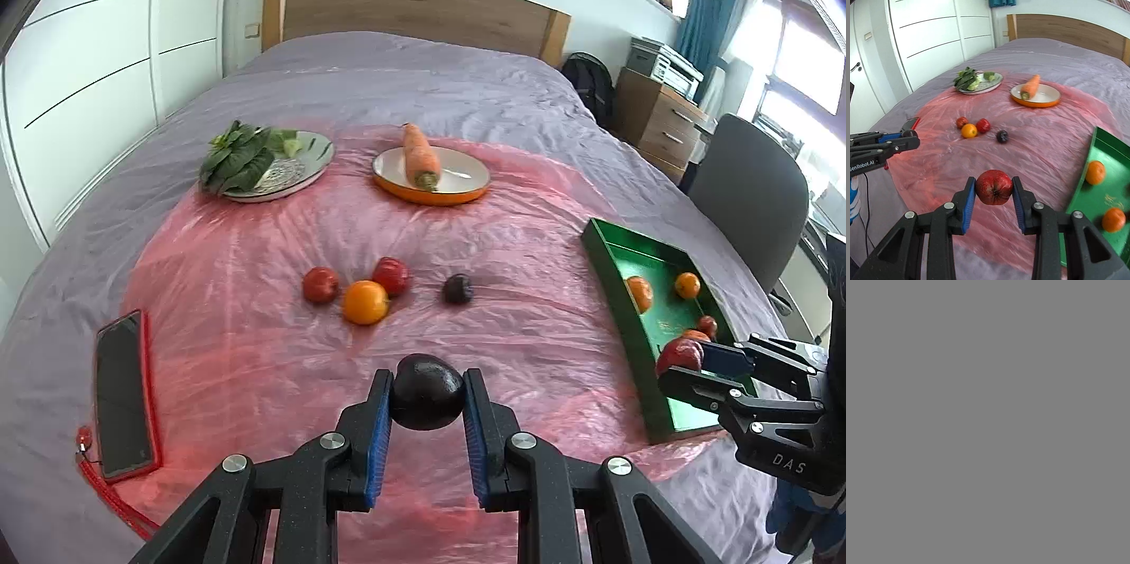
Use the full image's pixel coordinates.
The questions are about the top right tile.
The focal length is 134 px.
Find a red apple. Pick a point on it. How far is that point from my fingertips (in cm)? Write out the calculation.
Where the fingertips would meet: at (994, 182), depth: about 12.9 cm
Red apple: at (993, 187), depth: about 10.4 cm
Forward = object depth - fingertip depth = 10.4 - 12.9 = -2.5 cm
Right of the fingertips: about -0.1 cm
Down from the fingertips: about -0.3 cm
Total distance = sqrt(forward^2 + right^2 + down^2) = sqrt((-2.5)^2 + (-0.1)^2 + (-0.3)^2) = 2.5 cm
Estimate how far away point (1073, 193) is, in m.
0.190
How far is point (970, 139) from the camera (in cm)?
30.8
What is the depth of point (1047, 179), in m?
0.216
